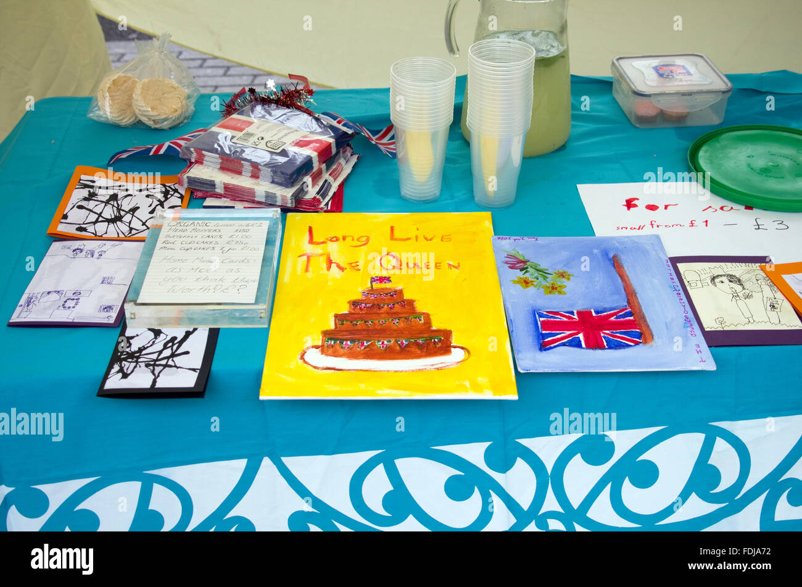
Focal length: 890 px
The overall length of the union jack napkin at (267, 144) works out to 17.1 centimetres.
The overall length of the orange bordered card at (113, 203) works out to 13.9 centimetres.
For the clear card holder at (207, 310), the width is 14.8 centimetres.
